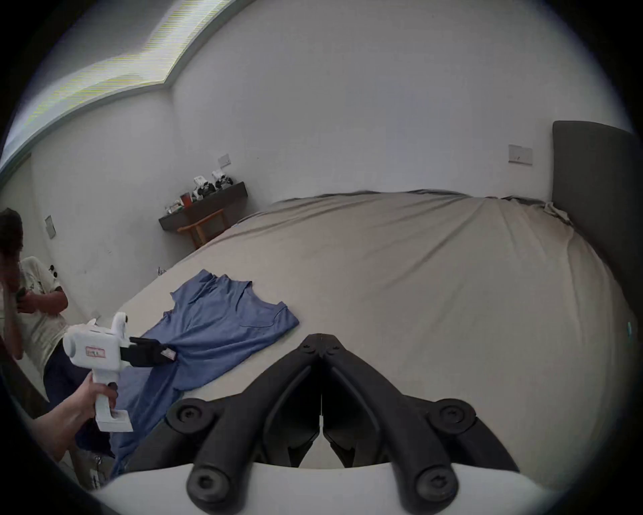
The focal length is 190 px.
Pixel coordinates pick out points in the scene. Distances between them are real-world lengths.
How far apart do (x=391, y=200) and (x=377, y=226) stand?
330 millimetres

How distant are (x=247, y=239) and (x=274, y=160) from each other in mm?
756

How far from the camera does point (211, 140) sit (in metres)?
1.406

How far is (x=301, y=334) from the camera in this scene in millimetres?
346

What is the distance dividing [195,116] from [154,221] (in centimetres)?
119.8

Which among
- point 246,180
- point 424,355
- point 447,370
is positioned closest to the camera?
point 447,370

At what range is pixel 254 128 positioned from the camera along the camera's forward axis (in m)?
1.176

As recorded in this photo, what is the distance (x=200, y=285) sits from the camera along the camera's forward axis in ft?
1.861

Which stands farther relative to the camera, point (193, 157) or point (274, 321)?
point (193, 157)

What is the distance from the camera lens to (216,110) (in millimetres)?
1195

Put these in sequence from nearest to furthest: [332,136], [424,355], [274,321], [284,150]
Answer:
[424,355], [274,321], [332,136], [284,150]

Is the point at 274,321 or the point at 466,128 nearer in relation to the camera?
the point at 274,321

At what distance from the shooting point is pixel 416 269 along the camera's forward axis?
428 millimetres

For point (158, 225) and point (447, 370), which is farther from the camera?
point (158, 225)

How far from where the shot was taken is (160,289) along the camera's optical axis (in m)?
0.653

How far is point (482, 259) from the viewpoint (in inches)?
15.19

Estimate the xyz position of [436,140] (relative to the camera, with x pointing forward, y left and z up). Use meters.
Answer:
(0.759, -0.605, 0.619)

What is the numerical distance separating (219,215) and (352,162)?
1145 mm

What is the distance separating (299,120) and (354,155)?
1.427ft

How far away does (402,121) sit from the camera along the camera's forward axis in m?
0.785

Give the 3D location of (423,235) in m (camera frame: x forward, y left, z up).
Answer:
(0.554, -0.327, 0.072)

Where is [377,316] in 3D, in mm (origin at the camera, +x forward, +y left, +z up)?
(343, -107, -111)

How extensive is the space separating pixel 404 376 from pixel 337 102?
1.248 metres
